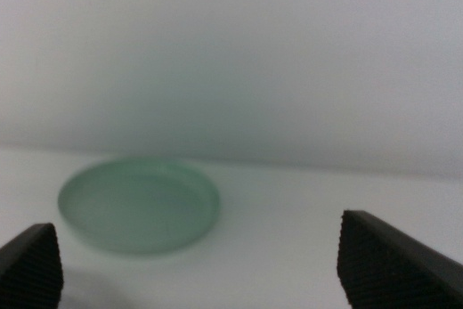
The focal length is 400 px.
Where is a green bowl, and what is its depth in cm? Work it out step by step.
Location: (140, 205)
Opposite edges: (58, 206), (219, 206)
Size in the image = 219 - 58 = 161 px
True size ≈ 19.0 cm
Depth = focal length · true size / size in the image = 400 · 19.0 / 161 = 47.2 cm
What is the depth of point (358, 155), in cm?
64.1
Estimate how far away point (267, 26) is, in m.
0.56
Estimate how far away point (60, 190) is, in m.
0.49
